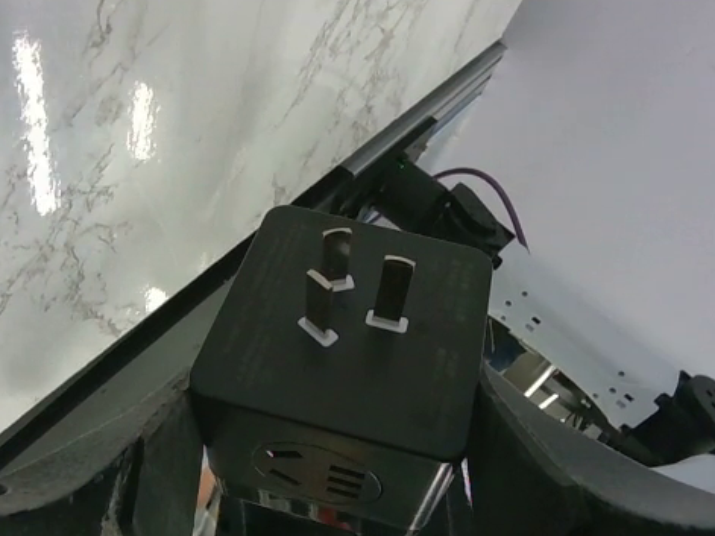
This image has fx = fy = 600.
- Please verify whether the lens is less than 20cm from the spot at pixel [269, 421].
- Yep
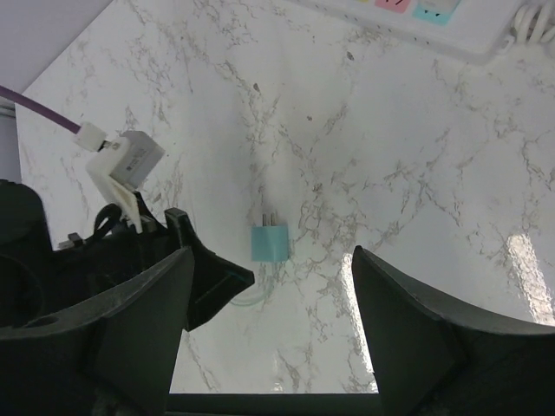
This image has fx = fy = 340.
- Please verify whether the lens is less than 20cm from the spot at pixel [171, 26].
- Nope
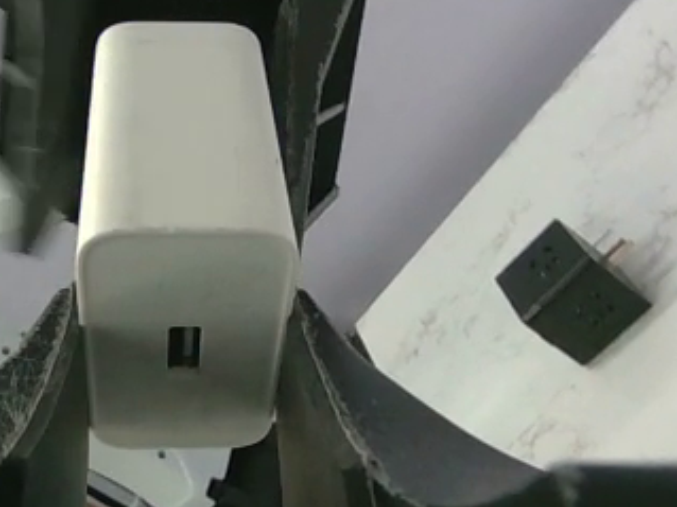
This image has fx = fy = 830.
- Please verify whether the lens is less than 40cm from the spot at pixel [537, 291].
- Nope
